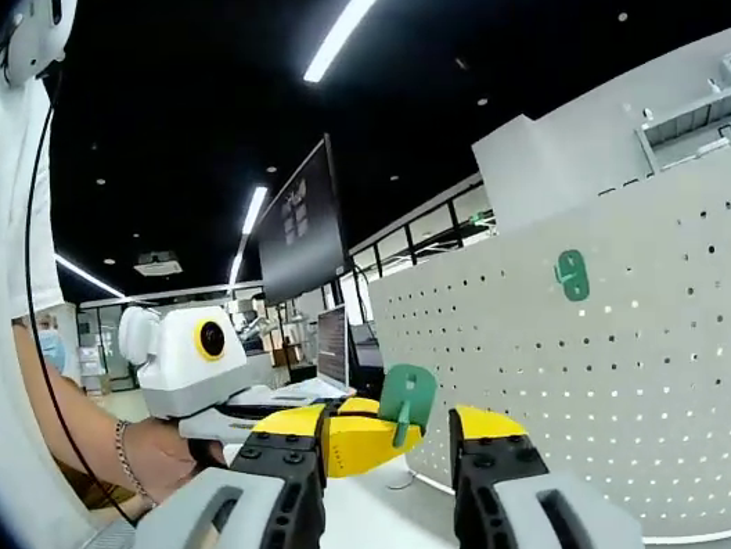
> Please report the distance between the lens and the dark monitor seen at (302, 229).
roughly 79.8 centimetres
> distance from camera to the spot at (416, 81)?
roughly 208.5 centimetres
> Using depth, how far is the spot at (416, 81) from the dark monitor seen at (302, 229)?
roughly 208.1 centimetres
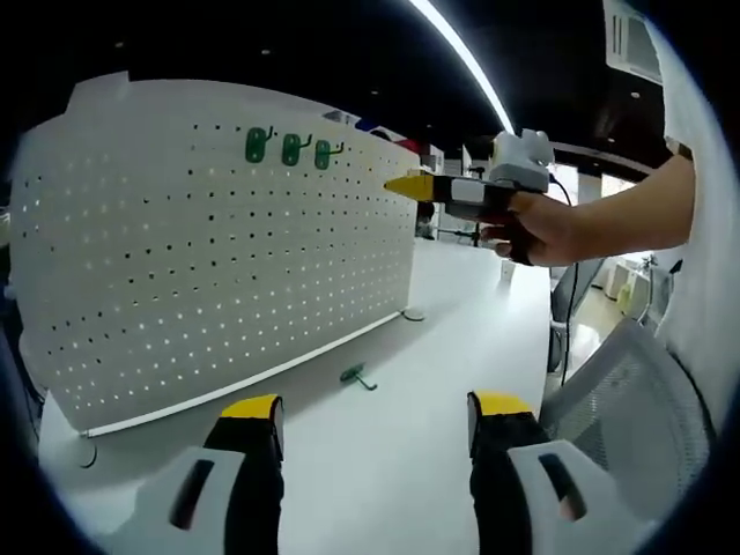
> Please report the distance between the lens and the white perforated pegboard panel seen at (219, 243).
roughly 23.3 centimetres
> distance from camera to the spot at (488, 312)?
roughly 61.2 centimetres
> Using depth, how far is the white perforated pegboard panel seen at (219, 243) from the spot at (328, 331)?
roughly 23.7 centimetres
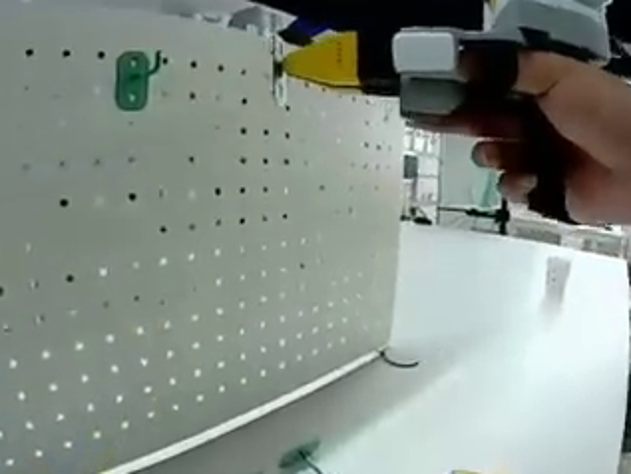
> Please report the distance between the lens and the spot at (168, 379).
roughly 32.0 centimetres
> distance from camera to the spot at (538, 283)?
roughly 102.5 centimetres
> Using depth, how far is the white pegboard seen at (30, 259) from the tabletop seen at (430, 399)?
roughly 43.1 centimetres
